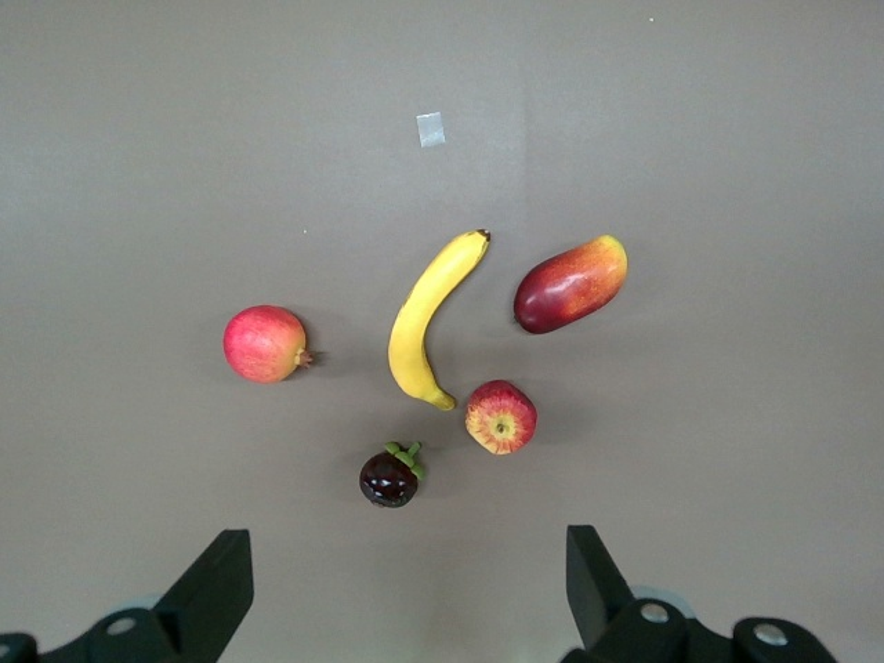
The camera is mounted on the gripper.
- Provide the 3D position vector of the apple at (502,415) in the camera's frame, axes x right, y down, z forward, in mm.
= [54, 75, 516]
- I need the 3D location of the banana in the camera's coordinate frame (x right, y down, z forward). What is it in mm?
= [12, -75, 513]
